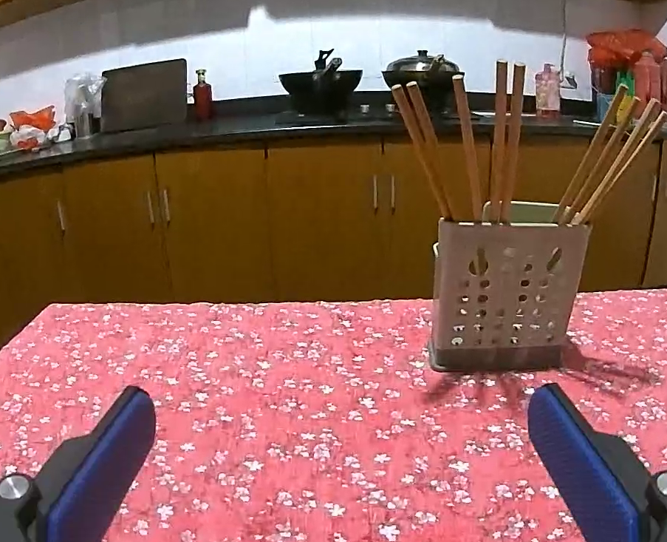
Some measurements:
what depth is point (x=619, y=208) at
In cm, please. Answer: Close to 150.6 centimeters.
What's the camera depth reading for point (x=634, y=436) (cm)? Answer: Point (x=634, y=436) sits about 28.2 centimeters away.
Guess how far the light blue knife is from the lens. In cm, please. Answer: I can't find the light blue knife in this picture.
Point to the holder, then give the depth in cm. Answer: (x=508, y=293), 35.9 centimeters
